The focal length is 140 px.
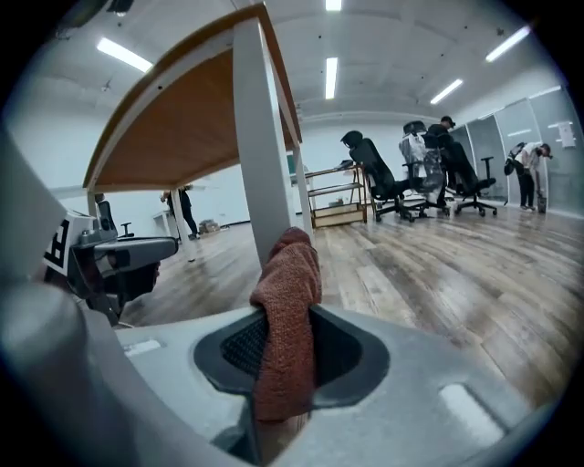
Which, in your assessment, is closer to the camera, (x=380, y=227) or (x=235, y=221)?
(x=380, y=227)

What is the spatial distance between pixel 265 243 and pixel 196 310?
50.6cm

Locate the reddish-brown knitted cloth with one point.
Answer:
(287, 310)

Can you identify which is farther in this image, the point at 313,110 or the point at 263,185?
the point at 313,110

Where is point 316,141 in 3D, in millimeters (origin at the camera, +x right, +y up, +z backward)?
(675, 2805, -3638)

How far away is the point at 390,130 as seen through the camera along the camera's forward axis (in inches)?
124.32

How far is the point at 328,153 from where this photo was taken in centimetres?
364.7

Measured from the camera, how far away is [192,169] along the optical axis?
80.6 centimetres

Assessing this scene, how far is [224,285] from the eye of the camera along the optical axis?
611 millimetres

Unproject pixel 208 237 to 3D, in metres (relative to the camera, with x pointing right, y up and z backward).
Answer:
(-1.772, -0.050, -2.600)

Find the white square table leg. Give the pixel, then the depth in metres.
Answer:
(263, 155), 0.146 metres

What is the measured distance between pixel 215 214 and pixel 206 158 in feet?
13.576

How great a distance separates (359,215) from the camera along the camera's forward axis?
1.518 m

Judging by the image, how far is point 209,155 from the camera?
27.78 inches

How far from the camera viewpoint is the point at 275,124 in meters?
0.139

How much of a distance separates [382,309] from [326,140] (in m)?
4.527

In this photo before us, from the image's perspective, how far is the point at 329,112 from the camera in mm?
3043

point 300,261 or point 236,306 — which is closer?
point 300,261

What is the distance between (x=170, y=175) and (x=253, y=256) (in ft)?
2.921
